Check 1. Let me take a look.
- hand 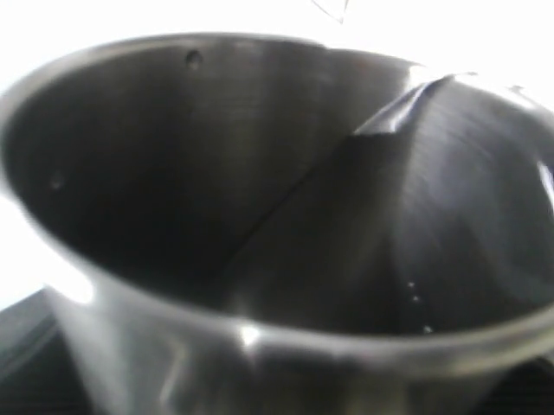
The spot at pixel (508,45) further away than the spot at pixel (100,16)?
No.

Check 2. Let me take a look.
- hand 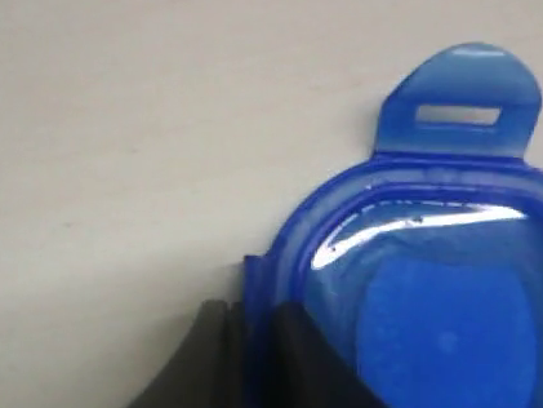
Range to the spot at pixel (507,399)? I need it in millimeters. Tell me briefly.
The spot at pixel (507,399) is at a depth of 130mm.

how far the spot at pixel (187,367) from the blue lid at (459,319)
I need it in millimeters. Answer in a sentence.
distance from the spot at pixel (187,367) to the blue lid at (459,319) is roughly 64mm

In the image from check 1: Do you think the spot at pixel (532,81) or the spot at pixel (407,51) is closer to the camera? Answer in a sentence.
Of the two, the spot at pixel (532,81) and the spot at pixel (407,51), the one nearest the camera is the spot at pixel (532,81).

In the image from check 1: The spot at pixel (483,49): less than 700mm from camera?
Yes.

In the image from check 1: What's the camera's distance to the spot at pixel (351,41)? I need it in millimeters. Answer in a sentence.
From where the picture was taken, the spot at pixel (351,41) is about 689mm away.

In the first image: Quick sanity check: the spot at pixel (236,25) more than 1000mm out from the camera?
No.

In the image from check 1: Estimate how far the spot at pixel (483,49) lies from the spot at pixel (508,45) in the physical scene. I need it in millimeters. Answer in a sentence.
distance from the spot at pixel (508,45) to the spot at pixel (483,49) is roughly 29mm

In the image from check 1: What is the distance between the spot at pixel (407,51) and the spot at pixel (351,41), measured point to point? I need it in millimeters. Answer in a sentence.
The spot at pixel (407,51) and the spot at pixel (351,41) are 174mm apart.

